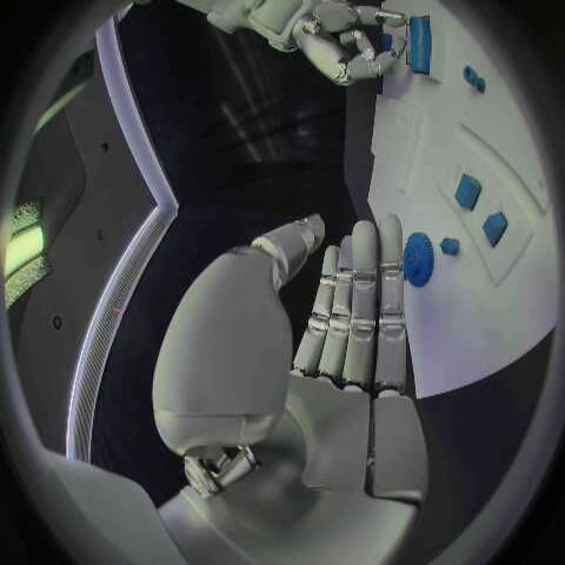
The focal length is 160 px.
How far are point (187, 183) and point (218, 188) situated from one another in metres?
0.370

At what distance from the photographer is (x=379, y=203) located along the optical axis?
31.5 centimetres

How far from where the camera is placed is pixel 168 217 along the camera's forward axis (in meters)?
1.236

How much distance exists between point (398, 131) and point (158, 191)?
5.857ft

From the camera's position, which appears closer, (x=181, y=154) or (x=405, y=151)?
(x=405, y=151)

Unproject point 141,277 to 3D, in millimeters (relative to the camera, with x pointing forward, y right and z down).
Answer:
(1005, -1175, -35)

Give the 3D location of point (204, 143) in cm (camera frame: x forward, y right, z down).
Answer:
(101.5, -65.2, -91.1)

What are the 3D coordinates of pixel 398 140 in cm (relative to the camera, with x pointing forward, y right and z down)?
(17.4, 18.1, -18.0)

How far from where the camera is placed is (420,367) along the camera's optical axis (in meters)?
0.165

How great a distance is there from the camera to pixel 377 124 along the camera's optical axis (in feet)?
0.746

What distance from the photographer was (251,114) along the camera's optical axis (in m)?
0.833

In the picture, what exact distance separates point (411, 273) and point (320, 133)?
3.298 feet

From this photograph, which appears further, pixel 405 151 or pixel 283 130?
pixel 283 130

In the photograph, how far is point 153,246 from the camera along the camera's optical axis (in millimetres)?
1103

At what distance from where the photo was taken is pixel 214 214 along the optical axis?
113.1 cm

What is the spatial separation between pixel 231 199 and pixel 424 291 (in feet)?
4.240

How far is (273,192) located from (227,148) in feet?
1.613

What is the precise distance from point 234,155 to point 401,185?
125.9 cm

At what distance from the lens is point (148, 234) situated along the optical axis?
107.2 centimetres

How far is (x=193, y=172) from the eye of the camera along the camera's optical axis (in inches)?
48.41

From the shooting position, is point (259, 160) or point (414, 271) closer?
point (414, 271)
